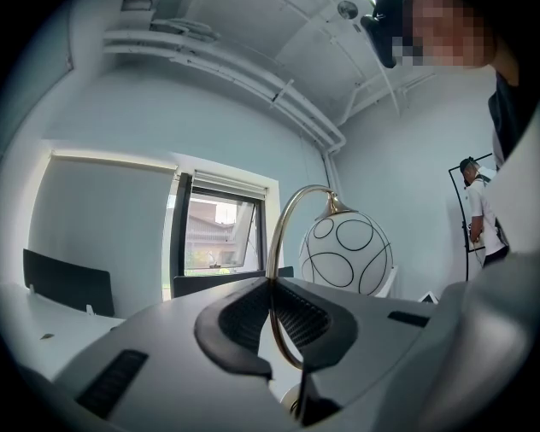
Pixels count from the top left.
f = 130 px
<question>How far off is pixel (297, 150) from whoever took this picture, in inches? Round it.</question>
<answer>about 62in</answer>
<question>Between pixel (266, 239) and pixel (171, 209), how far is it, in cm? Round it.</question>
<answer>about 86cm</answer>
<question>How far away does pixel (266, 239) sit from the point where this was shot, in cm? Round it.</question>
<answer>about 124cm</answer>
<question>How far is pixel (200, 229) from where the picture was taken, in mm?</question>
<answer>about 1060mm</answer>
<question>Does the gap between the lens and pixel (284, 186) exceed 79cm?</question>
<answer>yes</answer>
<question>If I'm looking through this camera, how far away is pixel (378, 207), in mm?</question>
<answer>about 1461mm</answer>
